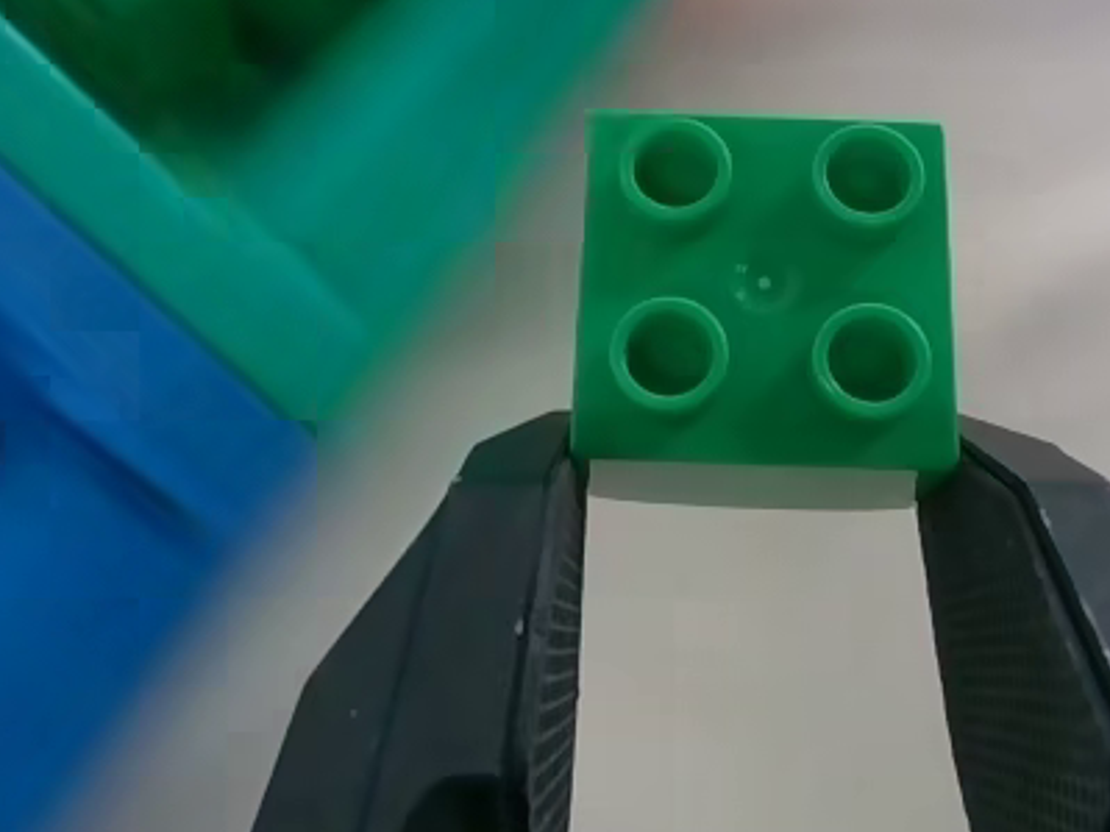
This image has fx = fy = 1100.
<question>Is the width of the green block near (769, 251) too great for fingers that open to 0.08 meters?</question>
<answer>no</answer>
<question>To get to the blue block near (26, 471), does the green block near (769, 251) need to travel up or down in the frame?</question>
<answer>down</answer>
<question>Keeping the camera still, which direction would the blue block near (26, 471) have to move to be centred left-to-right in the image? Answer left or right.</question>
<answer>right</answer>
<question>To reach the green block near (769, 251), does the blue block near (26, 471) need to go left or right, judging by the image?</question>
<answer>right</answer>
